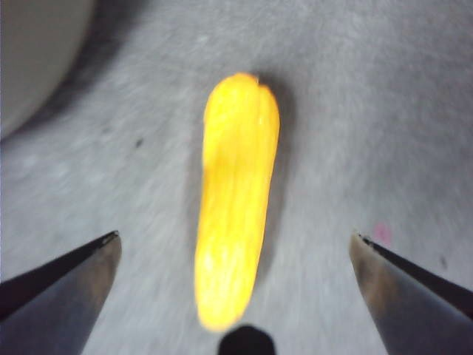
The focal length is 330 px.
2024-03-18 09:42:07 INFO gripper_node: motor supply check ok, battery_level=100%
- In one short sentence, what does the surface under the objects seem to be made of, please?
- It seems to be a smooth, slightly shiny hard material, such as stone or laminate.
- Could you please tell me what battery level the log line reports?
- 100%
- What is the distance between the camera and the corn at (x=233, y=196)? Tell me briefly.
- The distance between the lens and the corn at (x=233, y=196) is 7 inches.
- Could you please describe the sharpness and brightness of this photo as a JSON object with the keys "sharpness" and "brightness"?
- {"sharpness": "slightly blurry", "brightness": "moderate"}
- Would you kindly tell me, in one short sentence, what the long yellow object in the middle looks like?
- It looks like a corn cob or a similar long vegetable, possibly a toy one.
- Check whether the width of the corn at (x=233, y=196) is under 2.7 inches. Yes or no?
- Yes
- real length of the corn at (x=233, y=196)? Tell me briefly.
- The estimate for the length of the corn at (x=233, y=196) is 5 inches.
